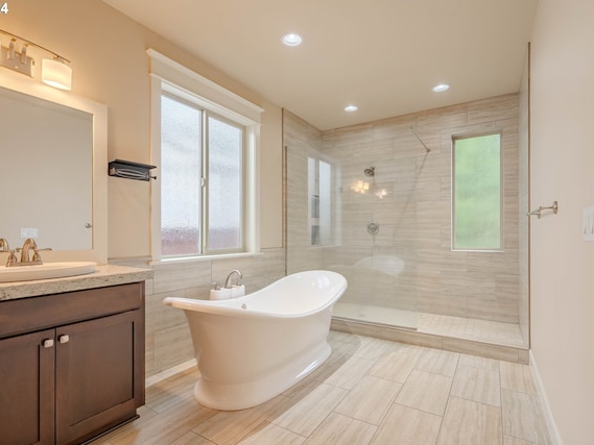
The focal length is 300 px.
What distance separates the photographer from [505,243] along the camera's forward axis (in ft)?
11.4

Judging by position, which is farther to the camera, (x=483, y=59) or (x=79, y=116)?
(x=483, y=59)

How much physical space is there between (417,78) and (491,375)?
9.25ft

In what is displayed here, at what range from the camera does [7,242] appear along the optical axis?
1.65 meters

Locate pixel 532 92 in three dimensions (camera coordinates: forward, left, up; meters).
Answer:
(2.39, -1.87, 1.03)

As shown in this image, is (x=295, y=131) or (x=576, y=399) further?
(x=295, y=131)

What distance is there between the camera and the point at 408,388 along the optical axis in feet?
7.46

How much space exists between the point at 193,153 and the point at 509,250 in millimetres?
3615

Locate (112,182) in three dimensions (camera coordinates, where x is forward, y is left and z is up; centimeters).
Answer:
(211, 131, 28)

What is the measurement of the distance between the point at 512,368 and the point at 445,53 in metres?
2.79

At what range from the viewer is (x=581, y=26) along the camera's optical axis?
1.21 meters

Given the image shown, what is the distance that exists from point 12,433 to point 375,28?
3.16 m

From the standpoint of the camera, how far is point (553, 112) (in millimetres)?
1701

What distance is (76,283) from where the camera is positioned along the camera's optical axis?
4.80ft

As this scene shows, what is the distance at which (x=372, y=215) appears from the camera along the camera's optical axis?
375 cm

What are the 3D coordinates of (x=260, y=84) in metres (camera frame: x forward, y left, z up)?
(3.23, 0.39, 1.48)

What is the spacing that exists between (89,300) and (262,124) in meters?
2.61

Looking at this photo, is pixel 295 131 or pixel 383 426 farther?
pixel 295 131

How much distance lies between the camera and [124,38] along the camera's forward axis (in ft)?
7.13

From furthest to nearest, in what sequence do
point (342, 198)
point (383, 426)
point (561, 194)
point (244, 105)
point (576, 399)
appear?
1. point (342, 198)
2. point (244, 105)
3. point (383, 426)
4. point (561, 194)
5. point (576, 399)

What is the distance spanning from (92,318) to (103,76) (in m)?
1.63

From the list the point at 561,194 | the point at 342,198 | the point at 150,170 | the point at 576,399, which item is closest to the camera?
the point at 576,399

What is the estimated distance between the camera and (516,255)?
11.2 ft
